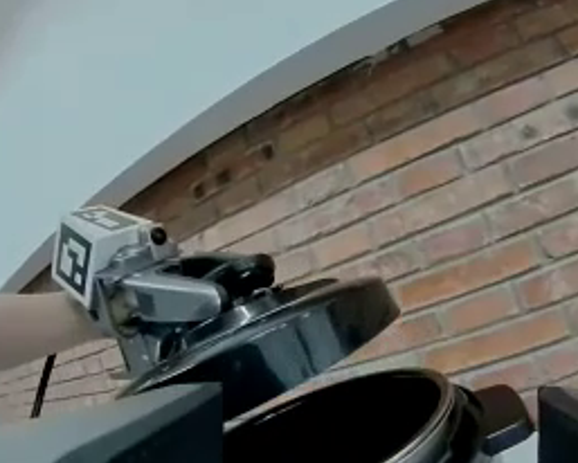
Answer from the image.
[INFO] camera depth of the spot at x=210, y=39: 58.3 cm
[INFO] the spot at x=486, y=10/the spot at x=102, y=64 farther from lens: the spot at x=102, y=64
[INFO] far object the spot at x=192, y=394 vs the spot at x=354, y=104: the spot at x=354, y=104
[INFO] range the spot at x=210, y=39 to the spot at x=102, y=64: 38.6 cm
